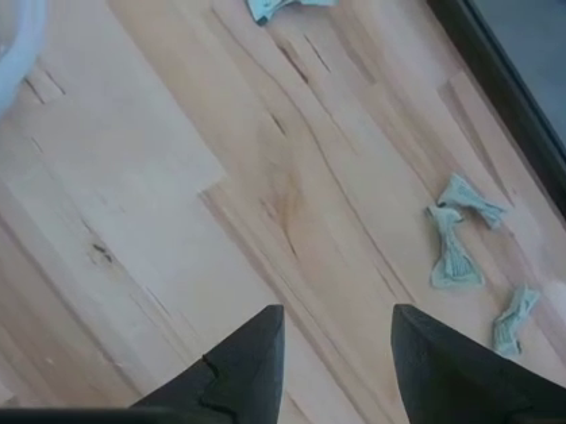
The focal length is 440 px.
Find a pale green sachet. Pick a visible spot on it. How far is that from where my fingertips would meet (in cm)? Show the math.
Where the fingertips would meet: at (340, 320), depth: about 10.9 cm
Pale green sachet: at (455, 274), depth: about 27.7 cm
Forward = object depth - fingertip depth = 27.7 - 10.9 = 16.8 cm
Right of the fingertips: about 9.0 cm
Down from the fingertips: about 0.0 cm
Straight-line distance = sqrt(forward^2 + right^2 + down^2) = sqrt(16.8^2 + 9.0^2 + 0.0^2) = 19.1 cm
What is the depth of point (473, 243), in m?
0.30
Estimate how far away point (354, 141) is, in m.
0.27
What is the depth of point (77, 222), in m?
0.19
